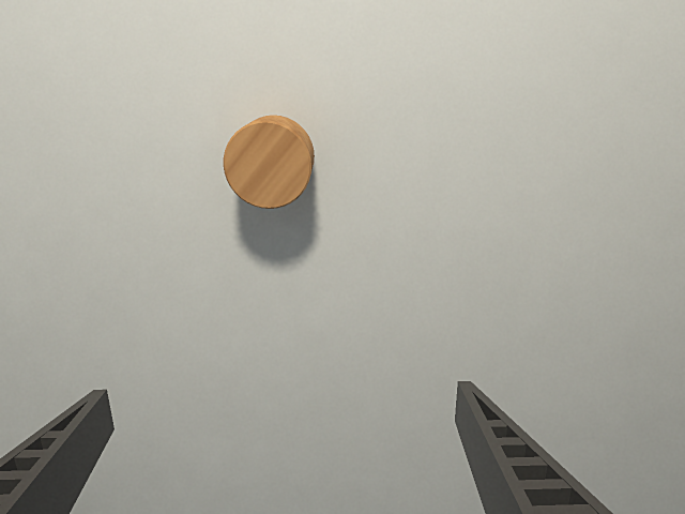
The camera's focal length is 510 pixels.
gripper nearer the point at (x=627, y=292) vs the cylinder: the cylinder
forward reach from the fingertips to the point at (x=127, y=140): 20.2 cm
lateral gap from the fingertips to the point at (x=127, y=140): left by 10.2 cm
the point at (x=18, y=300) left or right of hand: left
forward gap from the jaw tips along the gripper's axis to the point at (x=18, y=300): 20.4 cm
